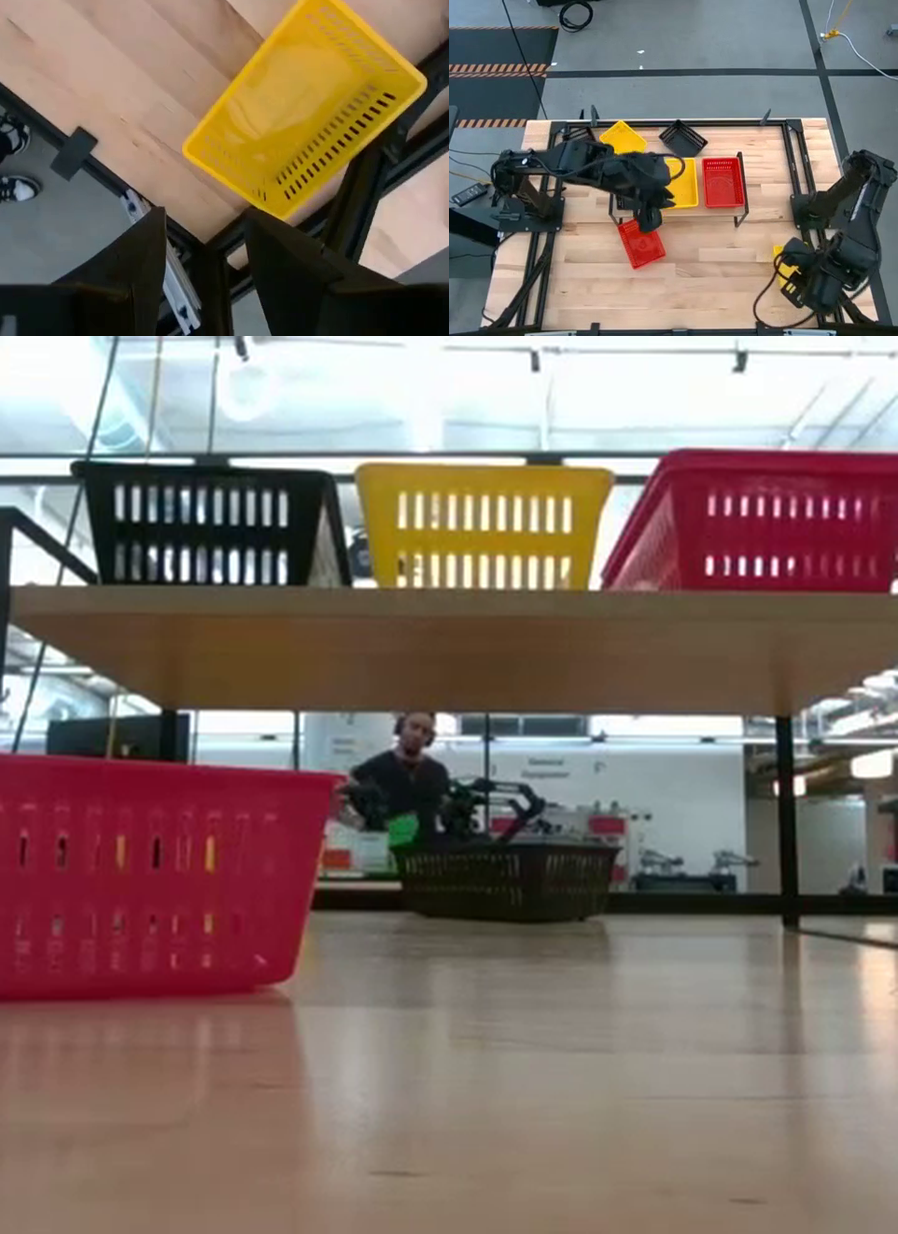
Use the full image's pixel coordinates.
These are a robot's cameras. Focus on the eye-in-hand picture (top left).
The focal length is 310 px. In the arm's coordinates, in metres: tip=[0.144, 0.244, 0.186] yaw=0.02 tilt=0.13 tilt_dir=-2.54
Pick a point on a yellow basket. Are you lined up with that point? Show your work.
Yellow basket: pixel (308, 104)
Going straight down, the gripper lands at: (213, 110)
Error right in the image ≈ 0.087 m
Error up in the image ≈ -0.006 m
Image right, in the arm's axes = (cos(yaw), sin(yaw)) = (cos(0.02), sin(0.02)) = (1.000, 0.020)
Image up, in the arm's axes = (-sin(yaw), cos(yaw)) = (-0.020, 1.000)
Move = error right * image right + error up * image up = 0.087 * (1.000, 0.020) + (-0.006) * (-0.020, 1.000) = (0.087, -0.004) m
New position = tip + move = (0.144, 0.244) + (0.087, -0.004) = (0.231, 0.240) m
Length of the move = sqrt(0.087^2 + (-0.004)^2) = 0.087 m
Lined up (within 0.02 m)? 0.087 >= 0.02, so no
